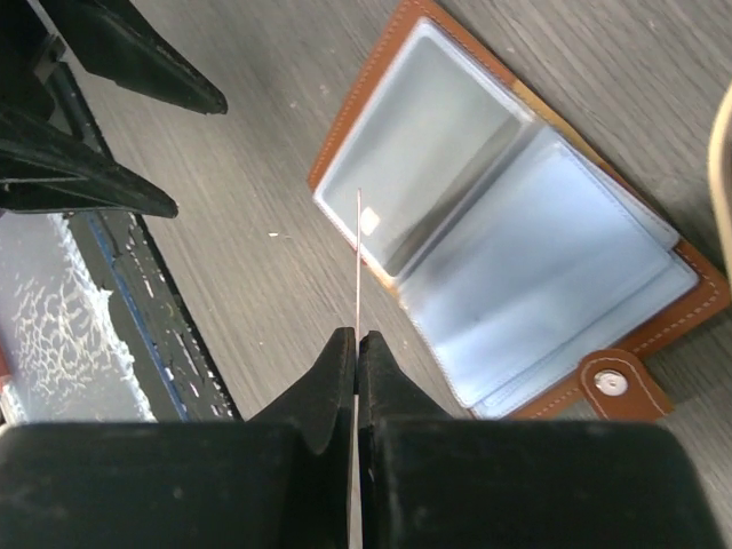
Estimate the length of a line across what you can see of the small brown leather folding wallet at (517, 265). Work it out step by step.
Actual span: about 17.1 cm
Opposite edges: (347, 98), (666, 412)
Apparent span = sqrt((666 - 347)^2 + (412 - 98)^2) = 448 px
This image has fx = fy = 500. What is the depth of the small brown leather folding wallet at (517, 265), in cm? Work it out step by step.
Distance = focal length * actual span / apparent span = 500 * 17.1 / 448 = 19.1 cm
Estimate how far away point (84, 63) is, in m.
0.229
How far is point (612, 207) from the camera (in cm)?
15.7
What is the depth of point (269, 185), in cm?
27.6
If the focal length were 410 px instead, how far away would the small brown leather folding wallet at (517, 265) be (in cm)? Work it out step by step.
Distance = focal length * actual span / apparent span = 410 * 17.1 / 448 = 15.6 cm
